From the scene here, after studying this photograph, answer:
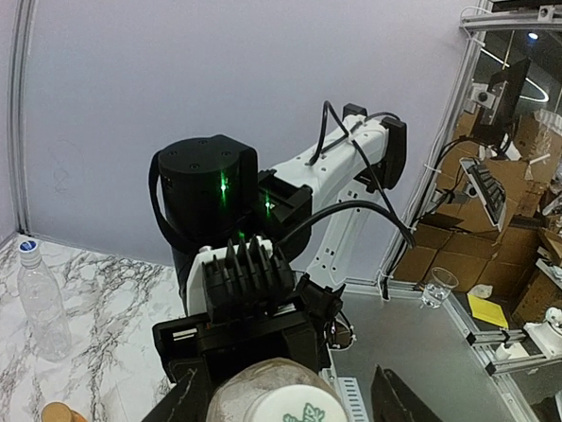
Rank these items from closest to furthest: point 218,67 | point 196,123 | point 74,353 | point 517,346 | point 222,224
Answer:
point 222,224, point 74,353, point 218,67, point 196,123, point 517,346

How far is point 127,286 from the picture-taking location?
61.2 cm

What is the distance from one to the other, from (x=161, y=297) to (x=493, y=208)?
0.759 meters

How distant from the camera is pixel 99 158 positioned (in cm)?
65.2

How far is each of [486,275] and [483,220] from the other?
61.5cm

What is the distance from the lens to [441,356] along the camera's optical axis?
24.84 inches

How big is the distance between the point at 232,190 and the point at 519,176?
279.5cm

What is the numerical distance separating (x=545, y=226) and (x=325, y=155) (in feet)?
10.430

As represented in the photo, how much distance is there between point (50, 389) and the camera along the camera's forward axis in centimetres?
34.8

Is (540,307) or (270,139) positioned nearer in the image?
(270,139)

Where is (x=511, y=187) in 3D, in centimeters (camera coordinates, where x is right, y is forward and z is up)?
(191.3, 217.3, 20.9)

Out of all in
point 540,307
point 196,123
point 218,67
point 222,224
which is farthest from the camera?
point 540,307

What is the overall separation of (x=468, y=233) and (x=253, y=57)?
7.417ft

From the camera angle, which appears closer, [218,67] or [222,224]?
[222,224]

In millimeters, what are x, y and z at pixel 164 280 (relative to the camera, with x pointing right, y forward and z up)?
(-258, 665, -152)

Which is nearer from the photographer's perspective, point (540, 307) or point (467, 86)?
point (467, 86)

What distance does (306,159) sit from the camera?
336 millimetres

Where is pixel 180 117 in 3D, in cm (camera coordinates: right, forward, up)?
(-21.1, 63.3, 19.7)

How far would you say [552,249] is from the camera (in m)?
2.082

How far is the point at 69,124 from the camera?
2.002ft

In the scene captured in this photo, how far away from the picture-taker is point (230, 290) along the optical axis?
0.130 meters

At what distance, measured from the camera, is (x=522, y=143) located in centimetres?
216.4

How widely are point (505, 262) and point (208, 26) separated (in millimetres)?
2944
